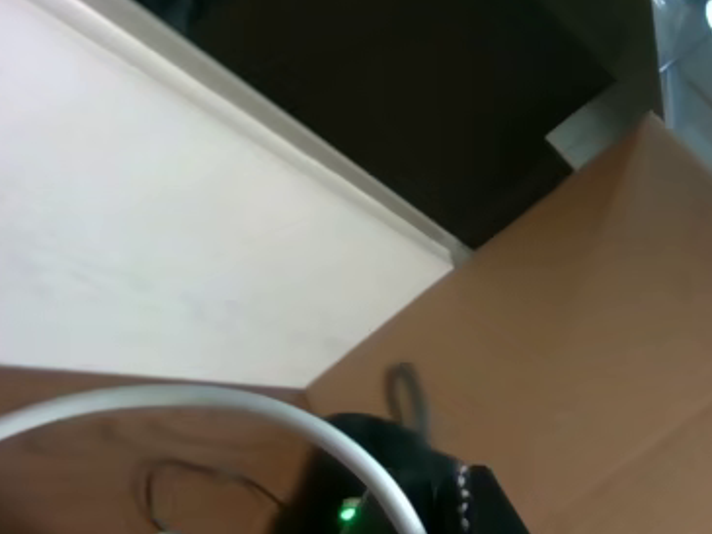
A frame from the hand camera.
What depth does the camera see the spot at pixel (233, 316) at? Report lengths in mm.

851 millimetres

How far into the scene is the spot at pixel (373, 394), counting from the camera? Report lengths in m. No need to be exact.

1.10 metres

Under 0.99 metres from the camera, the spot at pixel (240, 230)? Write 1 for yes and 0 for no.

1

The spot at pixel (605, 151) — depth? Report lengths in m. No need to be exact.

1.00 metres

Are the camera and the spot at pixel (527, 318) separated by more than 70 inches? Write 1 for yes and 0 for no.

0

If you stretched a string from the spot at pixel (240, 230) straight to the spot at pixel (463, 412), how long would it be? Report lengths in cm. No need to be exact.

51 centimetres

